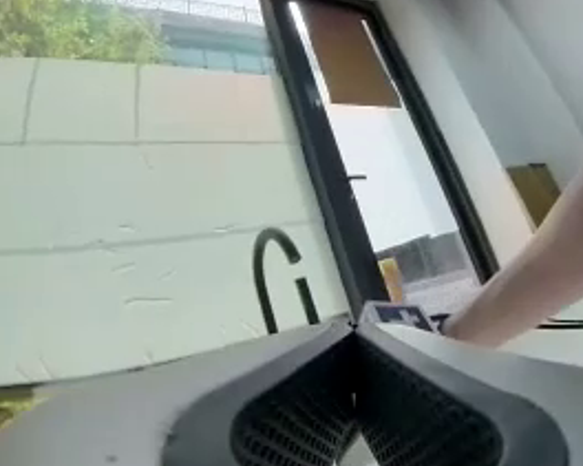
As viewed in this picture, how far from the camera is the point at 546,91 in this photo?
1.685 m

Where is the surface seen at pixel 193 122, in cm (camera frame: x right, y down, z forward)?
(-42.5, -45.1, 134.5)

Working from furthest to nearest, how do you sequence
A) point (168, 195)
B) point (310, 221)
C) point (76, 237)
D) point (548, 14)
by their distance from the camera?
point (548, 14), point (310, 221), point (168, 195), point (76, 237)

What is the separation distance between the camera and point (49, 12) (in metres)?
1.167

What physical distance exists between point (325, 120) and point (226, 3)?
928mm

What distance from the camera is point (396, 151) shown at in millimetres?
1761

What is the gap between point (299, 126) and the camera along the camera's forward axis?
1538mm

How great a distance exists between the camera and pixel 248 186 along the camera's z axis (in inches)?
54.02

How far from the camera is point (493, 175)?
162.9 centimetres

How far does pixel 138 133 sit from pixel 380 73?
151.8cm

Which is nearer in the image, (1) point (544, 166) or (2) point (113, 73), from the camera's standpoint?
(2) point (113, 73)

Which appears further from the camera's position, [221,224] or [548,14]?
[548,14]

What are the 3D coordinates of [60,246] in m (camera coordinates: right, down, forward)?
(-0.765, 0.074, 1.042)

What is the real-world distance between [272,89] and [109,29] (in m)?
0.842

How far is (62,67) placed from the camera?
45.56 inches

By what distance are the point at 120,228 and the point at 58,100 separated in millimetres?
580

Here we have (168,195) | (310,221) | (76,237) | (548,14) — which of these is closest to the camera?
(76,237)

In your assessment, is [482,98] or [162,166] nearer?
[162,166]

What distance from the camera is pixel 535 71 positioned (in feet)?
5.622

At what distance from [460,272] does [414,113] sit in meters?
1.018

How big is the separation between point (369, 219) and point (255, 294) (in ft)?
2.087

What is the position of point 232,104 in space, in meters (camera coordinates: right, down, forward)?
(-0.279, -0.574, 1.446)

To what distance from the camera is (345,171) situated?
1536 millimetres
